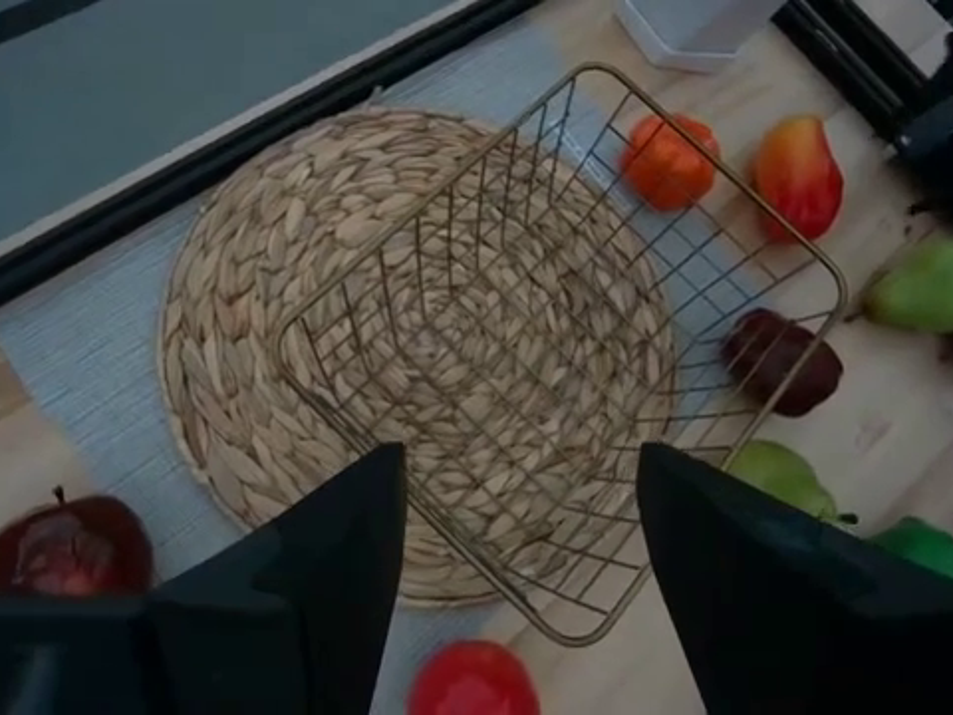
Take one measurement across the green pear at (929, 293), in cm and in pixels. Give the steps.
True size ≈ 7.8 cm
Edges: (929, 239), (929, 332)
Apparent size = 332 − 239 = 93 px
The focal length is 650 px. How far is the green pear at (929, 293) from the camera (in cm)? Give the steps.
Depth = focal length × true size ÷ apparent size = 650 × 7.8 ÷ 93 = 54.5 cm
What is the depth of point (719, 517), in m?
0.078
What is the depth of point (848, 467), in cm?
51.9
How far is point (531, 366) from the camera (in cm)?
47.5
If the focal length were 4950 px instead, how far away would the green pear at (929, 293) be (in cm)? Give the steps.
Depth = focal length × true size ÷ apparent size = 4950 × 7.8 ÷ 93 = 415.2 cm
